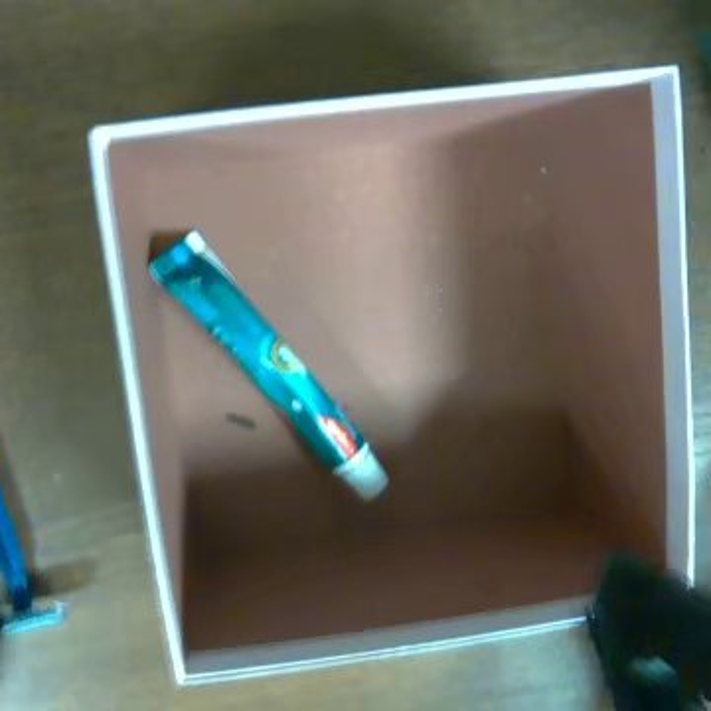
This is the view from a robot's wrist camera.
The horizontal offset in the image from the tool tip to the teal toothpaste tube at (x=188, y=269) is 50 mm to the left.
